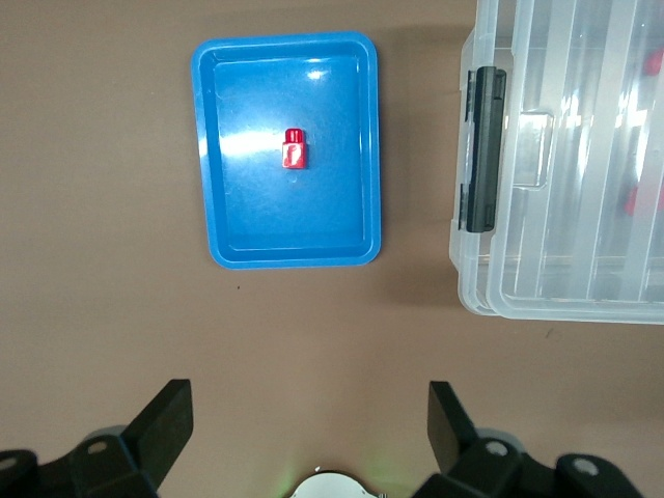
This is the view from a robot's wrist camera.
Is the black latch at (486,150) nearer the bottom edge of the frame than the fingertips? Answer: no
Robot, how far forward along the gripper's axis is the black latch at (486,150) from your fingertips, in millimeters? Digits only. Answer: 290
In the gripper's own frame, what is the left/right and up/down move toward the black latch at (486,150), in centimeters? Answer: right 17.5, up 15.0
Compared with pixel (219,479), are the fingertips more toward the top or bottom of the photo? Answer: top
